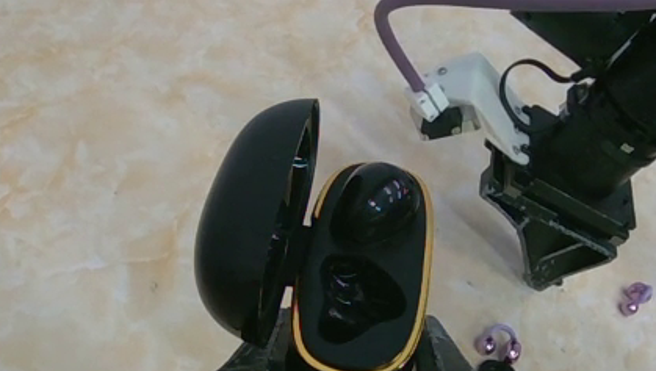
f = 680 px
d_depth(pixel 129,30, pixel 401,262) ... 16 in.
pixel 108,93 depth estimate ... 19 in.
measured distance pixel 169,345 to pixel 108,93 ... 7 in.
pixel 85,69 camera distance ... 19 in.
